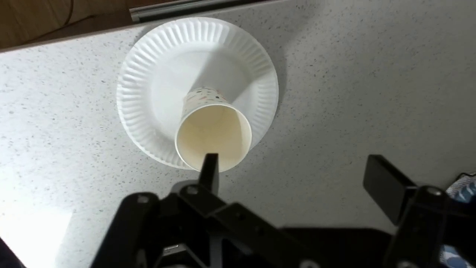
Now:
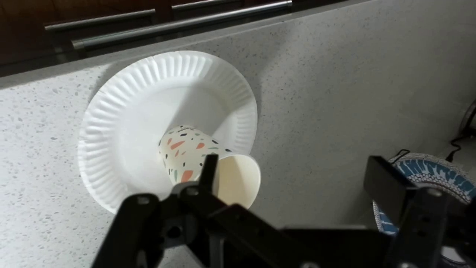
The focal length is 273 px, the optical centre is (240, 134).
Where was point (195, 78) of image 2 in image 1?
[215, 44]
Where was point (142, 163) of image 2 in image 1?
[169, 114]
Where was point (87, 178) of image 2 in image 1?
[123, 116]
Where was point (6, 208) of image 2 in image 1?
[71, 129]
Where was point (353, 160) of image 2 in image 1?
[413, 161]
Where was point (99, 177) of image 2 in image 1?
[132, 117]
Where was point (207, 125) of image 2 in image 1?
[229, 90]
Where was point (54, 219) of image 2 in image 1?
[101, 146]
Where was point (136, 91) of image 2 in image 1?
[163, 50]
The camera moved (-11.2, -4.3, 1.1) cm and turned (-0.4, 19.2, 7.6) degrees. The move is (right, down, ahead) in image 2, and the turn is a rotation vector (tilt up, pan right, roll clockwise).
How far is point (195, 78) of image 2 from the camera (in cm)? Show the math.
Match in image 1: (215, 44)
Lens distortion: small
Corrected for the turn = (215, 44) rotated by (0.4, -19.2, -7.6) degrees = (102, 44)
Disparity in x = 102 - 195 = -93 px
Pixels from centre = 102 - 240 = -138 px
Depth = (focal length * move right - pixels from centre * move ahead) / disparity = (273 * (-11.2) - (-138) * 1.1) / (-93) = (-3057.6 - (-151.8)) / (-93) = -2905.8 / (-93) = 31.2 cm
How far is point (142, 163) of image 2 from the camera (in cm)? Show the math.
Match in image 1: (169, 114)
Lens distortion: small
Corrected for the turn = (169, 114) rotated by (0.4, -19.2, -7.6) degrees = (55, 127)
Disparity in x = 55 - 142 = -87 px
Pixels from centre = 55 - 240 = -185 px
Depth = (focal length * move right - pixels from centre * move ahead) / disparity = (273 * (-11.2) - (-185) * 1.1) / (-87) = (-3057.6 - (-203.5)) / (-87) = -2854.1 / (-87) = 32.8 cm
